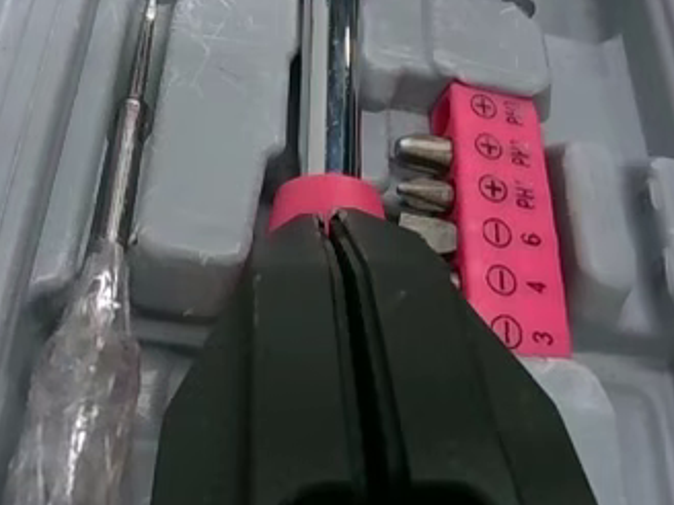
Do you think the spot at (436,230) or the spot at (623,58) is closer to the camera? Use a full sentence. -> Of the spot at (436,230) and the spot at (623,58), the lower depth value goes to the spot at (436,230).
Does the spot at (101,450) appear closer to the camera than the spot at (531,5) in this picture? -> yes
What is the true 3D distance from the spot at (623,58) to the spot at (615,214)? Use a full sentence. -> The estimated distance from the spot at (615,214) to the spot at (623,58) is 1.6 inches.
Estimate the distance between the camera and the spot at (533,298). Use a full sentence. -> In camera coordinates, the spot at (533,298) has a depth of 4.7 inches.
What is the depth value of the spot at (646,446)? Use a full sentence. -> The z-distance from the camera to the spot at (646,446) is 5.1 inches.
